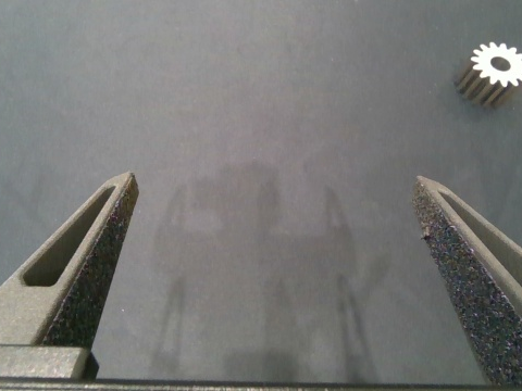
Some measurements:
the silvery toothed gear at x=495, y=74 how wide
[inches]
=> roughly 1.6 inches
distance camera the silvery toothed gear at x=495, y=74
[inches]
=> It's 10.2 inches away.
